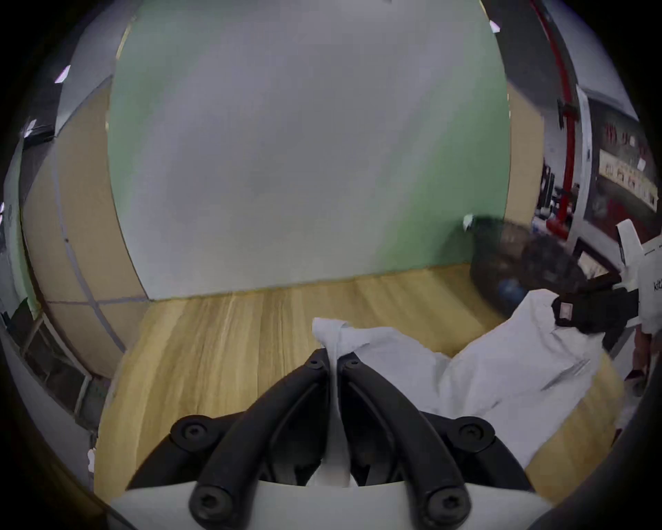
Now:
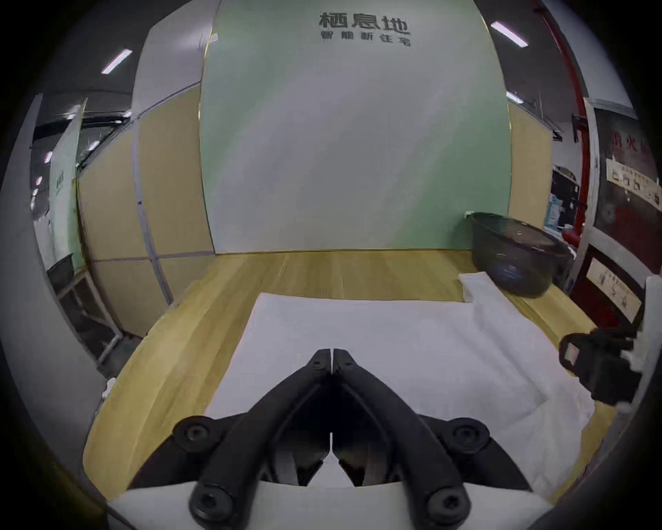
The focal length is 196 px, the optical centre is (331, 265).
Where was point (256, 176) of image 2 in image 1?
[175, 194]
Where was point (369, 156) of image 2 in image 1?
[335, 148]
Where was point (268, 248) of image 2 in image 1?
[208, 289]
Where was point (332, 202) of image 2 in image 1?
[284, 221]
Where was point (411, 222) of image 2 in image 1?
[396, 238]
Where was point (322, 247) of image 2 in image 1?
[278, 282]
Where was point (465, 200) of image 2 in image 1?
[461, 204]
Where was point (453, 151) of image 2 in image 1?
[449, 140]
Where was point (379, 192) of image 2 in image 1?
[351, 200]
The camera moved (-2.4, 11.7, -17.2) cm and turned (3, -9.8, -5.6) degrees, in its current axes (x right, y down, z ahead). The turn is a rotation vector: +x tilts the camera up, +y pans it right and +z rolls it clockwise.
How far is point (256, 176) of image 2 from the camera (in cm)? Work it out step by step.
Same point in image 1: (175, 194)
Lens distortion: too large to triangulate
Depth ≈ 54.7 cm
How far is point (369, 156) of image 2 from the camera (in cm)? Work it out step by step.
Same point in image 1: (335, 148)
Lens distortion: too large to triangulate
Depth ≈ 52.0 cm
